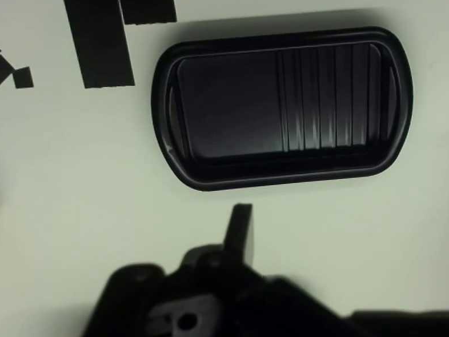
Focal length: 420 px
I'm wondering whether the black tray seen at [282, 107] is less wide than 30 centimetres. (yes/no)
Yes.

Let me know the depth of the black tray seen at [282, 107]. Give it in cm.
44.1 centimetres.

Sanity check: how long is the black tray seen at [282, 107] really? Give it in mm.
258 millimetres.

